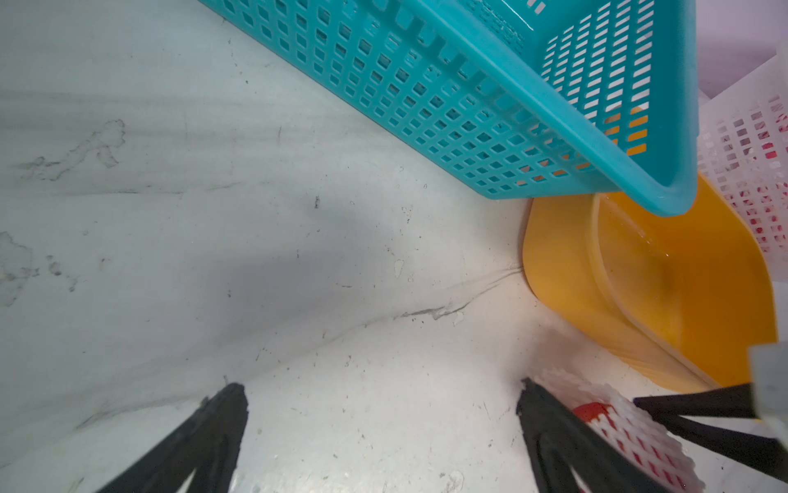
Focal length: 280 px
To centre the teal basket at (543, 96) in a zoomed-in view, which direction should the view window pan, right or left?
1: left 2: right
Answer:
2
A card covers exactly one half of the image, right or left. Which half must it be if the part of the yellow tub at (660, 284) is showing?
1: left 2: right
Answer:
1
